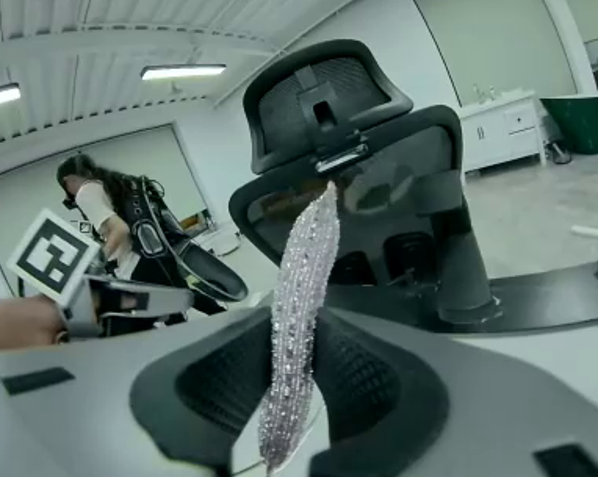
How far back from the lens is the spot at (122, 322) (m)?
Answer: Roughly 0.201 m.
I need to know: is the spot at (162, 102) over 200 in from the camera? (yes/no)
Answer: No.
